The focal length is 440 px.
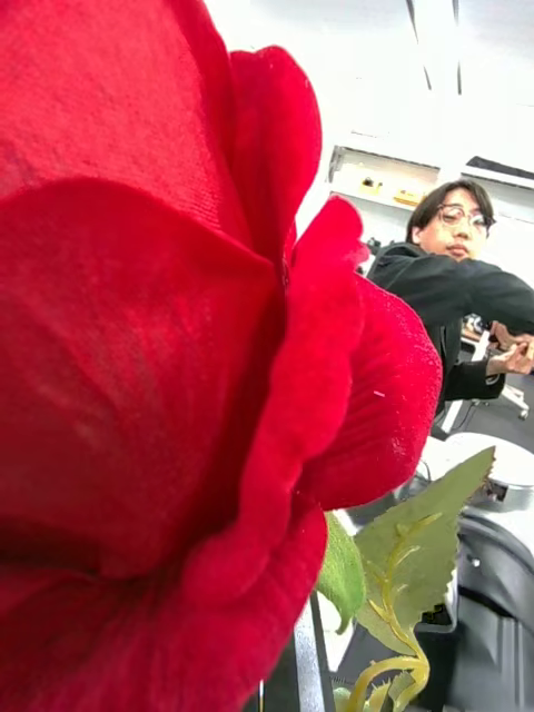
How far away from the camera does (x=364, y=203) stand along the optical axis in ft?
16.334

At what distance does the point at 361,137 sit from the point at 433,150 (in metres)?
0.811

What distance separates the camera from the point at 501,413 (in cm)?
354.1

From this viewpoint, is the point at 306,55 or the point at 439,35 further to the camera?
the point at 306,55

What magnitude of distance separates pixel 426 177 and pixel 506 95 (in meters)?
1.046

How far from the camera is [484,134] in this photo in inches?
181.70

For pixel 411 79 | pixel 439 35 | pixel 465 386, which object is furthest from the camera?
pixel 411 79

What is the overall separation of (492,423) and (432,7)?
3.216 metres

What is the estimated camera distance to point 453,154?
185.84 inches

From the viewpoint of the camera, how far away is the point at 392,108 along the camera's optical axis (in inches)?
189.29

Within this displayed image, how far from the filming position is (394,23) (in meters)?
3.642

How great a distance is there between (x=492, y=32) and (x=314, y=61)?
1.903 meters

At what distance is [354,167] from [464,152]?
46.28 inches

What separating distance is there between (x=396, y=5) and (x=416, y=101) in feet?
4.943

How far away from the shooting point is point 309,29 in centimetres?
405.7

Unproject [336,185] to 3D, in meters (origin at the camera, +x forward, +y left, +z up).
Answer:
(5.037, -0.832, 1.984)

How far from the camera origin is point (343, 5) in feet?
11.655

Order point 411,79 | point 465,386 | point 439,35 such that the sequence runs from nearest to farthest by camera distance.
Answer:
point 465,386 < point 439,35 < point 411,79

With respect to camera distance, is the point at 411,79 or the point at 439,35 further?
the point at 411,79

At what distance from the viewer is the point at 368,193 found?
16.221 ft

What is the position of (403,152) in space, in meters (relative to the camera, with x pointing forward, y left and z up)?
(4.849, -1.550, 2.279)

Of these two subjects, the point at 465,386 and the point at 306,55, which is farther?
the point at 306,55

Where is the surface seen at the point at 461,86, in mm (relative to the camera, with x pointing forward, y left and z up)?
(4458, -2029, 2796)
